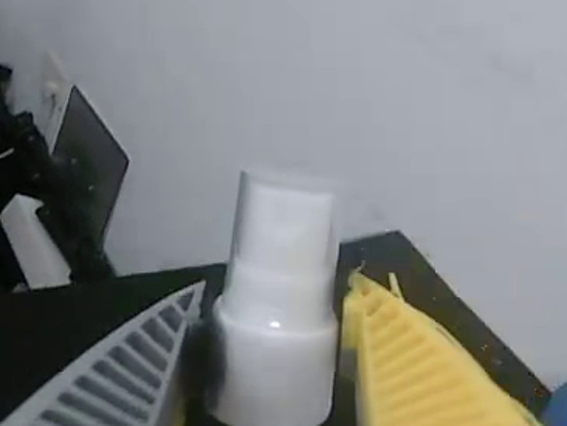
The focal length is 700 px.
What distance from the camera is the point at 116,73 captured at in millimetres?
1368

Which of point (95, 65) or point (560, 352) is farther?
point (95, 65)

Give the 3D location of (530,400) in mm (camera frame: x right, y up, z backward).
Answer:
(236, -178, -687)

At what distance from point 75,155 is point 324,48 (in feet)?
2.609

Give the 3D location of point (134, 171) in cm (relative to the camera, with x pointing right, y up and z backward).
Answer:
(-28.3, 7.9, -133.5)

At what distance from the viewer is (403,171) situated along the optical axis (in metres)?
0.824

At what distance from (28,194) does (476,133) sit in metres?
1.179

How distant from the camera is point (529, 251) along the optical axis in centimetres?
70.1

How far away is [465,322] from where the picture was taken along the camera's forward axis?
75.1cm

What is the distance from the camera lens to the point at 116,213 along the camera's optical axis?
1398 mm

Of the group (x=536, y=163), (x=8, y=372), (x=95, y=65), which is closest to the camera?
(x=8, y=372)

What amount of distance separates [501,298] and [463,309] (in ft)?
0.169

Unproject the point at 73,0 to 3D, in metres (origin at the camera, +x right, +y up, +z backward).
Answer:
(-0.453, 0.458, -1.504)

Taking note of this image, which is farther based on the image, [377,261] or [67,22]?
[67,22]

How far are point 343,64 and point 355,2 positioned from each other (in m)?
0.079

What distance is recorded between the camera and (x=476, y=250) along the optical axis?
29.59 inches

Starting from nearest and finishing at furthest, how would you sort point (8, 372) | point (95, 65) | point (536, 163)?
point (8, 372) < point (536, 163) < point (95, 65)

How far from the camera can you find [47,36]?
162.4cm

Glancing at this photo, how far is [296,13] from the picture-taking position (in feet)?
3.132

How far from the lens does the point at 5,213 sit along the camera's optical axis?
5.224 feet

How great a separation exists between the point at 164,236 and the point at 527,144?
0.744 metres

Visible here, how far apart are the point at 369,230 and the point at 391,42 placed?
230 millimetres
